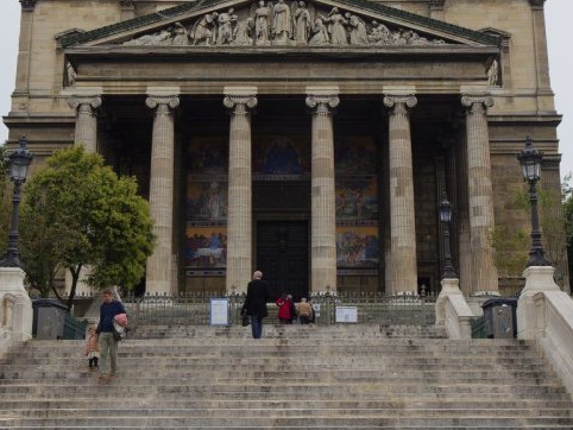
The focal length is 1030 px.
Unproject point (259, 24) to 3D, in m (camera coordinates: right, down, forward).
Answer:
(-0.97, -6.93, 36.86)

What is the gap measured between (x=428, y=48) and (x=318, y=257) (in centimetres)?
840

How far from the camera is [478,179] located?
35956 mm

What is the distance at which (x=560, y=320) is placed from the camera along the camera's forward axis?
18.7 meters

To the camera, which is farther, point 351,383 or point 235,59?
point 235,59

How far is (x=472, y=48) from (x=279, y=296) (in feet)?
39.7

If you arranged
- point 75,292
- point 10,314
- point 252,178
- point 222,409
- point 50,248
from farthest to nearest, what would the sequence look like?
point 252,178 > point 75,292 > point 50,248 > point 10,314 > point 222,409

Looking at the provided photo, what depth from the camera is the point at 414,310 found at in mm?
31748

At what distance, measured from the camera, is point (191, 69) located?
3635cm

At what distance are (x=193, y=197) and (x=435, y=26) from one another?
1196 centimetres

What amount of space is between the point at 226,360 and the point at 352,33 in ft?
64.2

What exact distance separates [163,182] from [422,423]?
20782 mm

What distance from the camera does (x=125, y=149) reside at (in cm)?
4189

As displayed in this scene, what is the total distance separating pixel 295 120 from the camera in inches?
1610

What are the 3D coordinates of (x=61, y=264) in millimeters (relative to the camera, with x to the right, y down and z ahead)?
(-6598, 1414, 30386)

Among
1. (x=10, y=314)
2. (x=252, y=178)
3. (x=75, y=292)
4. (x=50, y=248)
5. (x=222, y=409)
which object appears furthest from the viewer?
(x=252, y=178)

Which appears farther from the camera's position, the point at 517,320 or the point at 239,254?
the point at 239,254

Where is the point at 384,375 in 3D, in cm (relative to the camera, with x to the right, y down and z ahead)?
(178, 289, 1904)

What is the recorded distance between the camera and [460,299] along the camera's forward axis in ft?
83.1

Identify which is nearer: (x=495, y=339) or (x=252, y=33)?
(x=495, y=339)

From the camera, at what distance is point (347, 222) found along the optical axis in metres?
41.0

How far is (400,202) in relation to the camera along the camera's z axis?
3576 cm

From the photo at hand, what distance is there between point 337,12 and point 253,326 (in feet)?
56.4
